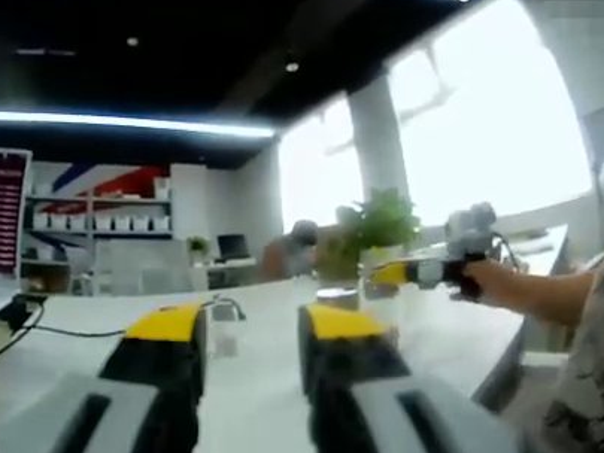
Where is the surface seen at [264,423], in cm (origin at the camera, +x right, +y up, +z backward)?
(-3.0, -21.4, -28.4)

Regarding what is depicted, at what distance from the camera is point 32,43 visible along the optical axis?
5.814ft

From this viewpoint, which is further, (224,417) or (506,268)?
(506,268)

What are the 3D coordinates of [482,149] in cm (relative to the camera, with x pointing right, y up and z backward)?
(155.2, 56.3, -226.8)

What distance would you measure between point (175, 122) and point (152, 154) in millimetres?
1697

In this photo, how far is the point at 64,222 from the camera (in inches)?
157.54

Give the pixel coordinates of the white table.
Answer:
(261,413)

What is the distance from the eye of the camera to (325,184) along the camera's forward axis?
4007 millimetres

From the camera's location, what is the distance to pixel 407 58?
2748 mm

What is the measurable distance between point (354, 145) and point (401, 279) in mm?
3310

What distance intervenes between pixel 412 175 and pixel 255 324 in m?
2.589

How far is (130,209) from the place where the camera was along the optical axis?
4787mm

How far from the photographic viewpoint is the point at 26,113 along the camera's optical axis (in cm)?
241.7

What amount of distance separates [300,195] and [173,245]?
2.971 m

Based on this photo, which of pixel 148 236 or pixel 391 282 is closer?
pixel 391 282

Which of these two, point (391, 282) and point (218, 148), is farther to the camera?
point (218, 148)

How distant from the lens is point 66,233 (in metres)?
4.012

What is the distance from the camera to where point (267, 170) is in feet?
16.996
